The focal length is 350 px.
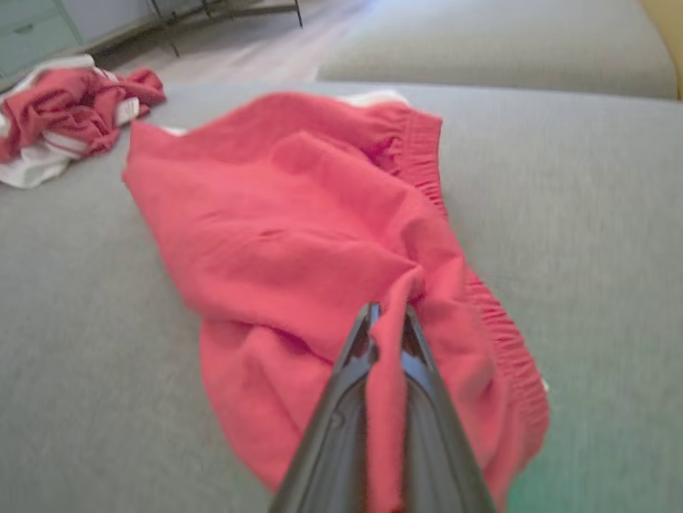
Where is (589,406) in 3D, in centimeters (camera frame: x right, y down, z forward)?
(10.0, 6.1, 12.6)

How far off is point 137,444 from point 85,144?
0.320 metres

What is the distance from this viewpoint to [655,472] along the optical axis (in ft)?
0.350

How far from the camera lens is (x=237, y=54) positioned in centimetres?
197.8

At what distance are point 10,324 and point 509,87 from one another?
0.594 metres

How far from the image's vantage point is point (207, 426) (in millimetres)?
163

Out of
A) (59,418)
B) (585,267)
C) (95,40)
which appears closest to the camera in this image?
(585,267)

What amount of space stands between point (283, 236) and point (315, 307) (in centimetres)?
3.3

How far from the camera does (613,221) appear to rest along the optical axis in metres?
0.183

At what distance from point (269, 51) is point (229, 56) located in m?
0.220

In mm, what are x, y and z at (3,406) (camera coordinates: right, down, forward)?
(-191, 85, 204)

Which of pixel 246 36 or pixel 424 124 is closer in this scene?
pixel 424 124

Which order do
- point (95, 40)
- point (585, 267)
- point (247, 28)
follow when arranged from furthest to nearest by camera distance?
point (247, 28) → point (95, 40) → point (585, 267)

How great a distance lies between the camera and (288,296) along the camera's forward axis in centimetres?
13.4

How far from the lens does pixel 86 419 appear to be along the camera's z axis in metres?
0.183

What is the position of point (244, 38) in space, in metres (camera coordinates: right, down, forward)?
(-0.557, -1.263, 2.186)

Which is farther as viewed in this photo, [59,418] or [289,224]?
[59,418]

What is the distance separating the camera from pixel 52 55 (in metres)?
1.869

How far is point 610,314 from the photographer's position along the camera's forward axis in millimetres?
148

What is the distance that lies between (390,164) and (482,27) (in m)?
0.503

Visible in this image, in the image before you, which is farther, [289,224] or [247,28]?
[247,28]

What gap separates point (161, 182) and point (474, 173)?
0.191 m

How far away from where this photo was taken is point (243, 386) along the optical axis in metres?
0.122
